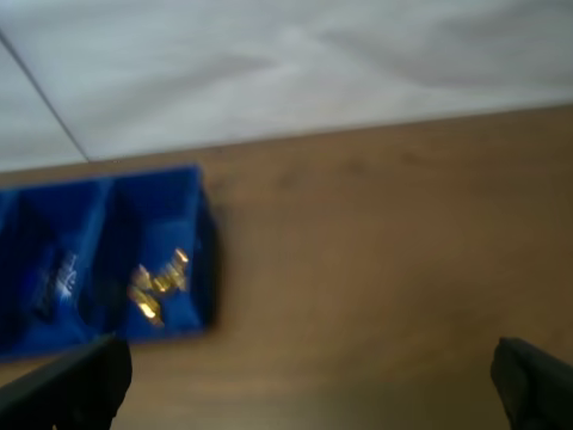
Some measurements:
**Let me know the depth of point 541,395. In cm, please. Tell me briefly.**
Roughly 7.8 cm from the viewpoint.

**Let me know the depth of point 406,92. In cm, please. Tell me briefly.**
Estimated at 50.7 cm.

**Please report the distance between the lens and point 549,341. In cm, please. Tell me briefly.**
I'd estimate 34.0 cm.

